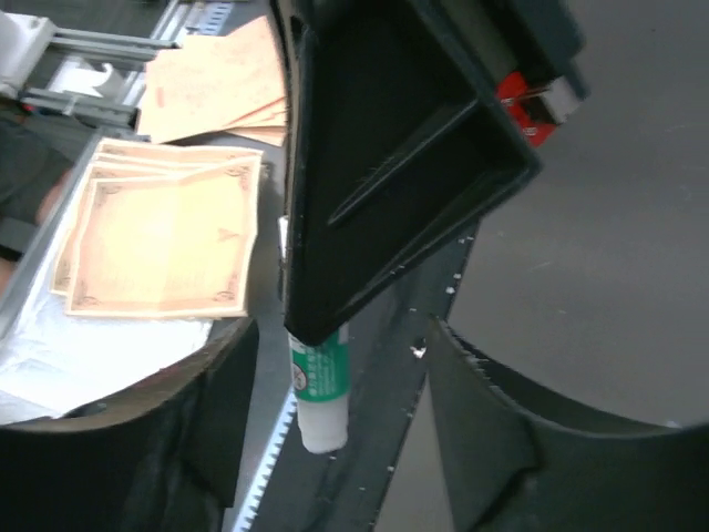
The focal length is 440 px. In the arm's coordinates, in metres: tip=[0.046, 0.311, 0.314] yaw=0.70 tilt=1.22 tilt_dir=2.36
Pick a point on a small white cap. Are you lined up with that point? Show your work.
Small white cap: pixel (321, 420)
Spot straight below the gripper: (343, 328)
Offset right in the image: about -0.007 m
Offset up in the image: about -0.029 m
Image right, in the arm's axes = (cos(yaw), sin(yaw)) = (cos(0.70), sin(0.70)) = (0.765, 0.644)
Image up, in the arm's axes = (-sin(yaw), cos(yaw)) = (-0.644, 0.765)
Move = offset right * image right + offset up * image up = -0.007 * (0.765, 0.644) + (-0.029) * (-0.644, 0.765) = (0.013, -0.027) m
Target = tip + move = (0.046, 0.311) + (0.013, -0.027) = (0.059, 0.284) m
Distance to move = sqrt(0.013^2 + (-0.027)^2) = 0.030 m
Lined up (within 0.02 m)? 0.030 >= 0.02, so no
